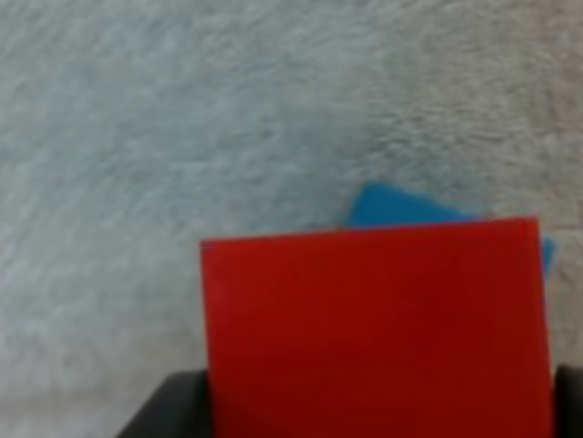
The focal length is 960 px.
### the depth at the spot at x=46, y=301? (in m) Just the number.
0.220

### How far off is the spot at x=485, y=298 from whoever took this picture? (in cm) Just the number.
11.7

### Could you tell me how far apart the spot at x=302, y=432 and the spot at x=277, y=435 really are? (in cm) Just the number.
0.3

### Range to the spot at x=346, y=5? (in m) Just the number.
0.224

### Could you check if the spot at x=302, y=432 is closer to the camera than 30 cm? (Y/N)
Y

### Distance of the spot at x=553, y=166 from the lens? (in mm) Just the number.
223

